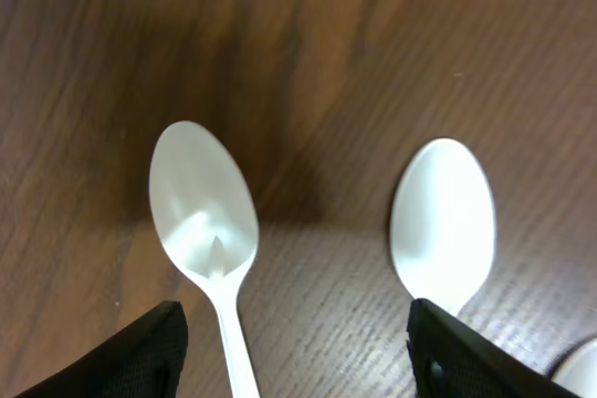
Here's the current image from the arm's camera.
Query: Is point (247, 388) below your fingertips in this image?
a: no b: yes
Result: b: yes
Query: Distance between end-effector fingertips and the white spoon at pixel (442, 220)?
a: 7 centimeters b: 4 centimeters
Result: a: 7 centimeters
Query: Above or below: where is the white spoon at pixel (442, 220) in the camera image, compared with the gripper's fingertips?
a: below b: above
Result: b: above
